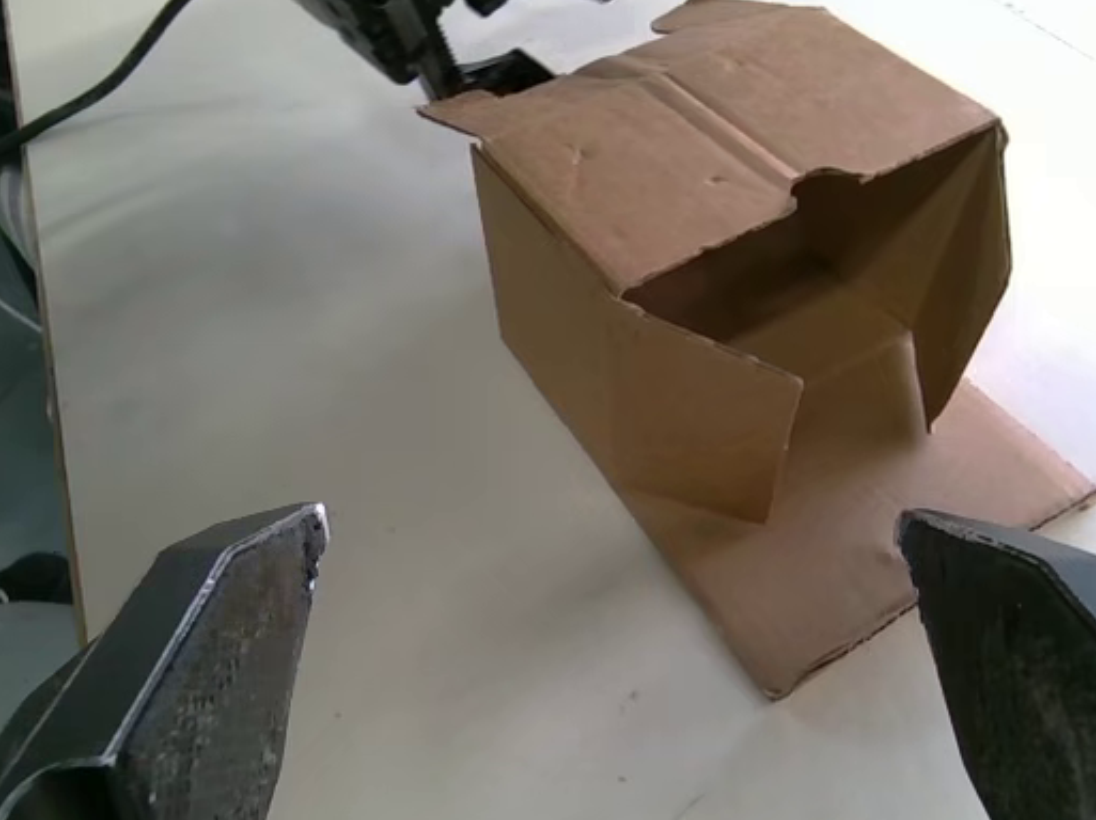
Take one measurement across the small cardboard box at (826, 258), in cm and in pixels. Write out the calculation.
Physical size ≈ 12.8 cm
Opposite edges: (568, 426), (1005, 143)
Size in pixels = √((1005 - 568)² + (426 - 143)²) = 521 px
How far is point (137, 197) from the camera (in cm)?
33.3
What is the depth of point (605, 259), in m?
0.181
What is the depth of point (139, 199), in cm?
33.2
